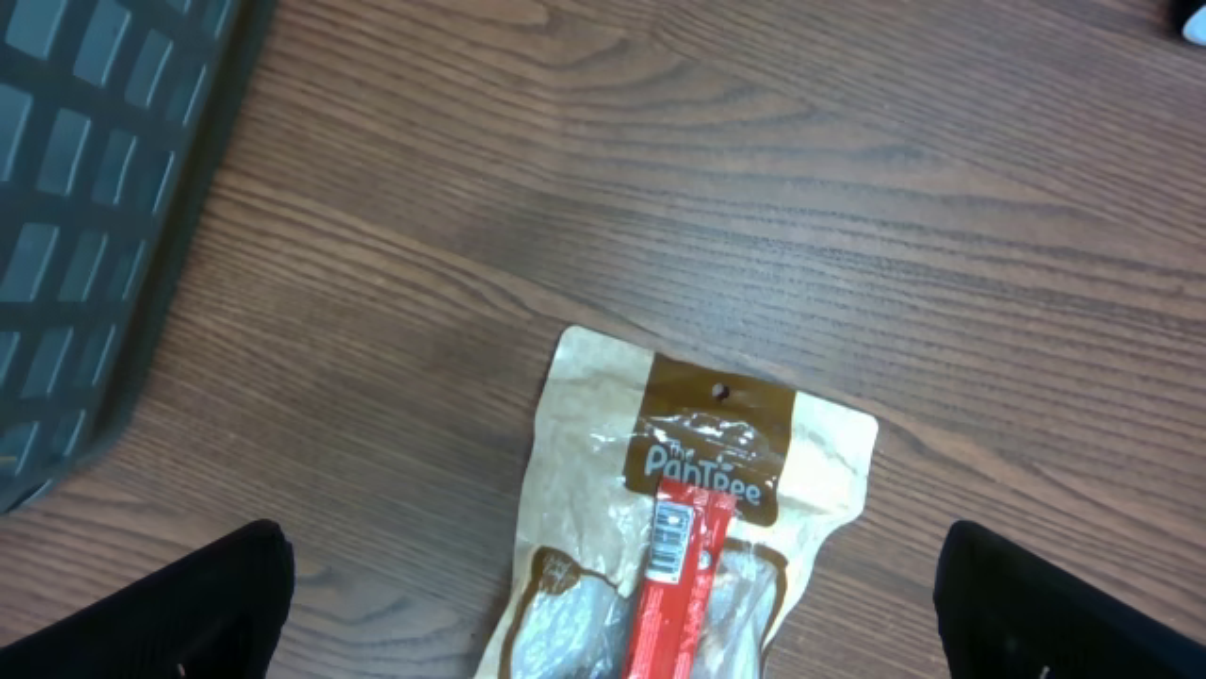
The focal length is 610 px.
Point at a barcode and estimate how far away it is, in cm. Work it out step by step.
Pixel: (671, 515)
Edge pixels: (664, 582), (676, 504)
Size in the image = √((676 - 664)² + (582 - 504)²) = 79 px
Actual size ≈ 3.3 cm
Depth = focal length × actual size / size in the image = 610 × 3.3 / 79 = 25.5 cm
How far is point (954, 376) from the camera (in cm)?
28.9
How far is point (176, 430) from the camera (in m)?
0.290
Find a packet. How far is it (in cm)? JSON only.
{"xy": [647, 417], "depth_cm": 27.0}
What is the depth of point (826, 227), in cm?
28.7
